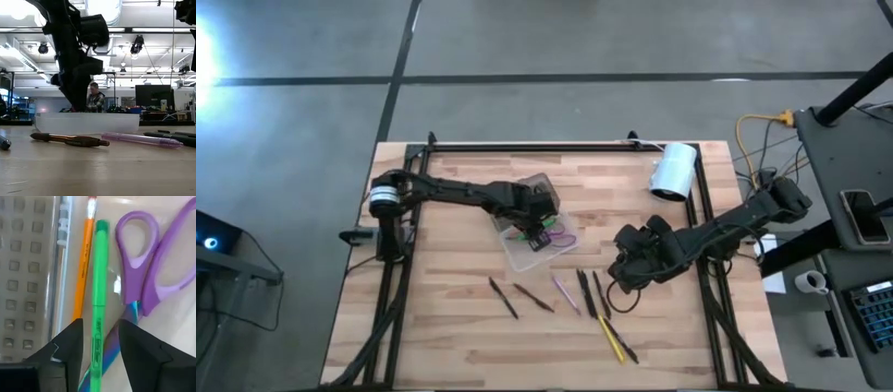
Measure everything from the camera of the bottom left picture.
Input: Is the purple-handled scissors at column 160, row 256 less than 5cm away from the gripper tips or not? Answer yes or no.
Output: No
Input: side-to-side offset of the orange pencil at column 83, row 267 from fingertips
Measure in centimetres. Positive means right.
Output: -1.2
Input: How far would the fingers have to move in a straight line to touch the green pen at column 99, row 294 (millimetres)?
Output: 33
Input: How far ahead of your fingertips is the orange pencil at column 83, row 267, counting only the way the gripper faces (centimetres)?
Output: 4.7
